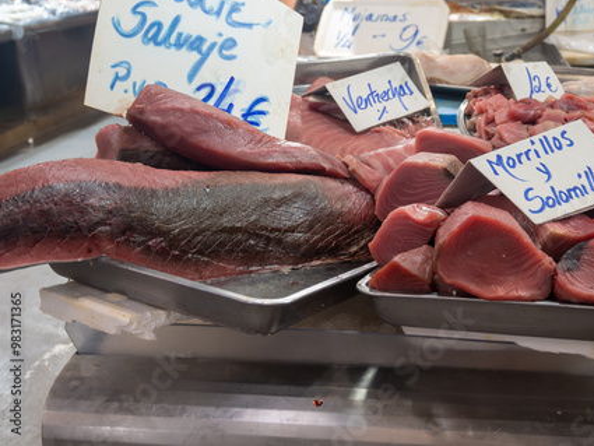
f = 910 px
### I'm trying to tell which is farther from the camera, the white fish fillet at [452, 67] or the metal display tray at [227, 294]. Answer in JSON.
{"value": "white fish fillet"}

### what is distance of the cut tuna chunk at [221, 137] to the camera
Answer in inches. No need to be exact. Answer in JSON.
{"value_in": 42}

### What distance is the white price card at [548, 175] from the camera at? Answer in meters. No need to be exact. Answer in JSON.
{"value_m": 0.95}

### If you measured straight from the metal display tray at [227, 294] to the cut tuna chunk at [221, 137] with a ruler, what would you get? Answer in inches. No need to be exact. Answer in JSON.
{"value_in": 10}

